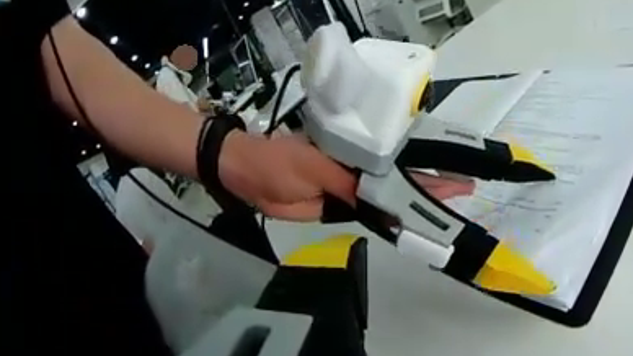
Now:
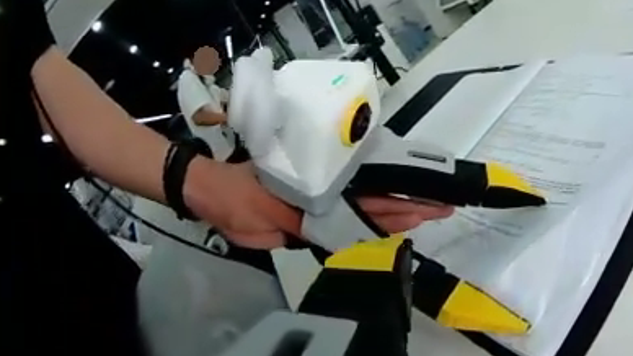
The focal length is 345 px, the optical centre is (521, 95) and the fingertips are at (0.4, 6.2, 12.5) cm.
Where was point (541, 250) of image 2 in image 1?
[555, 218]
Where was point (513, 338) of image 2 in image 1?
[540, 295]
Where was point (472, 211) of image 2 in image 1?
[493, 187]
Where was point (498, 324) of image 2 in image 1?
[531, 280]
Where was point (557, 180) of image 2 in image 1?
[562, 164]
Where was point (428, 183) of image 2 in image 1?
[461, 158]
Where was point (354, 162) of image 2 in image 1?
[407, 134]
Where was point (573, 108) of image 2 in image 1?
[571, 109]
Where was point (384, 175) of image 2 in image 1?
[425, 149]
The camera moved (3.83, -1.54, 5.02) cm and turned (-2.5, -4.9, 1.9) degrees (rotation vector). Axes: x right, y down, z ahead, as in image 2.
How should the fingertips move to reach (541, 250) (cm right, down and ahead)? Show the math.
Same point in image 1: (555, 218)
Lens distortion: too large to triangulate
Depth ≈ 20.4 cm
Right of the camera ≈ 1.3 cm
Down from the camera ≈ 9.8 cm
Offset = (right, down, depth) - fingertips = (1.3, 9.8, 20.4) - (0.4, 6.2, 12.5) = (0.9, 3.6, 7.9) cm
Would the fingertips close on that exact spot? no
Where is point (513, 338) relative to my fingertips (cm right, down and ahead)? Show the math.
Same point in image 1: (540, 295)
Lens distortion: too large to triangulate
Depth ≈ 15.8 cm
Right of the camera ≈ -0.4 cm
Down from the camera ≈ 13.6 cm
Offset = (right, down, depth) - fingertips = (-0.4, 13.6, 15.8) - (0.4, 6.2, 12.5) = (-0.8, 7.4, 3.3) cm
Would the fingertips close on that exact spot? no
